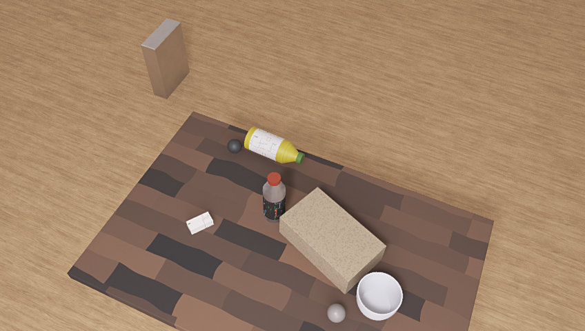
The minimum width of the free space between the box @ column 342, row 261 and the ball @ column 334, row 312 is 3.6 centimetres.
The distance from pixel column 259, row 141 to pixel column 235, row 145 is 6.7 centimetres.
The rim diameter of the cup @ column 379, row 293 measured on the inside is 9.2 centimetres.
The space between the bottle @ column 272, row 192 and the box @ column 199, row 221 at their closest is 12.5 centimetres.
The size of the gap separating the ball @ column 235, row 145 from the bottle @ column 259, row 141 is 0.8 centimetres.
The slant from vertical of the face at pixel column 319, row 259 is 1°.
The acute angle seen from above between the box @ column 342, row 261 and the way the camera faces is 45°.
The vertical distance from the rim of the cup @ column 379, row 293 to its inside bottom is 6.2 centimetres.
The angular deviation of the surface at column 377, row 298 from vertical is 90°.
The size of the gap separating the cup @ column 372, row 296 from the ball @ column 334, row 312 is 3.0 centimetres.
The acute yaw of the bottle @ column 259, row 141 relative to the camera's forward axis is 65°.
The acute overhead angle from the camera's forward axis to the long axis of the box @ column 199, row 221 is 58°.
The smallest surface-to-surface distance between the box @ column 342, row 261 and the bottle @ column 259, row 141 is 11.0 centimetres.
